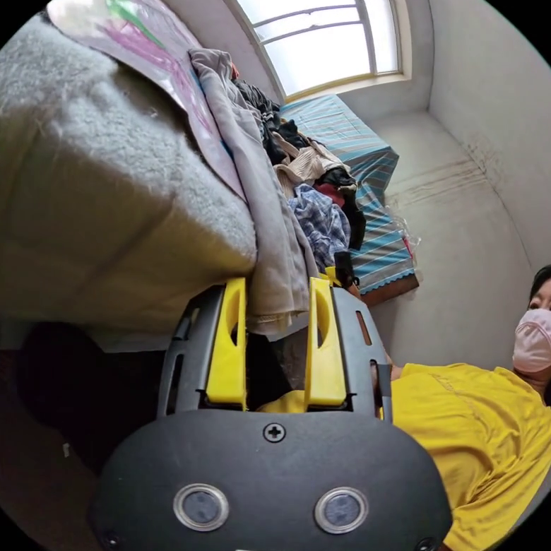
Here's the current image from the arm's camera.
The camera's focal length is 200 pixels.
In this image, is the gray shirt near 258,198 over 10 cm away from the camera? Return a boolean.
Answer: true
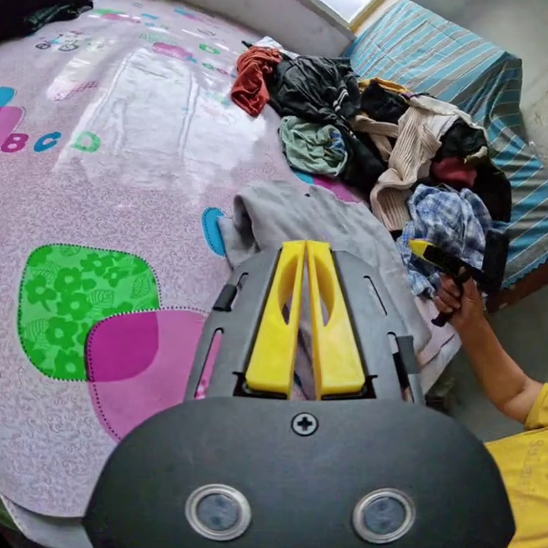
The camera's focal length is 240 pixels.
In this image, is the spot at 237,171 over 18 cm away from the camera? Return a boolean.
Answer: true
